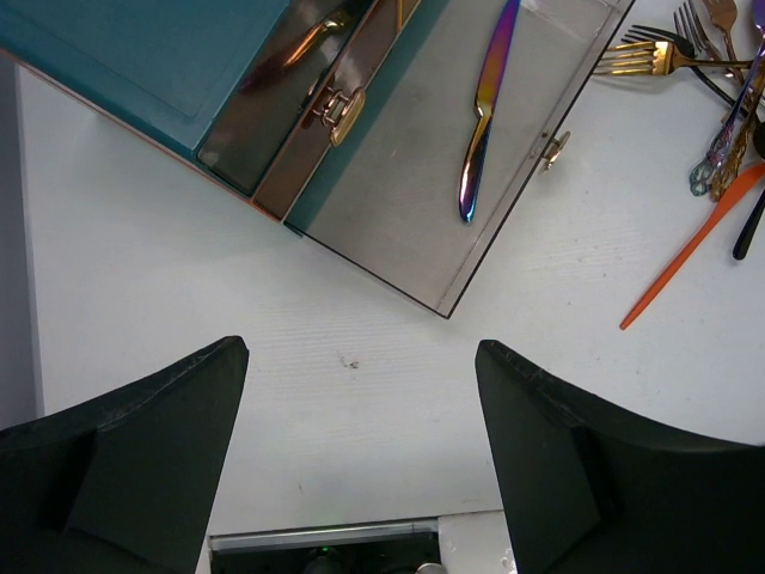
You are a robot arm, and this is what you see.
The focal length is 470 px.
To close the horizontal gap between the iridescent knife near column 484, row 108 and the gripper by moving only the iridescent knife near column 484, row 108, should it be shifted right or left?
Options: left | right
left

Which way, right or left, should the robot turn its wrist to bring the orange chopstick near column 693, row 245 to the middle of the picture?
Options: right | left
right

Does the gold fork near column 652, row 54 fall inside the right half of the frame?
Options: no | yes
yes

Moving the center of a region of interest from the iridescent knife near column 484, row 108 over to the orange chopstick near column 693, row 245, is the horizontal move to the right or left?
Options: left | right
right

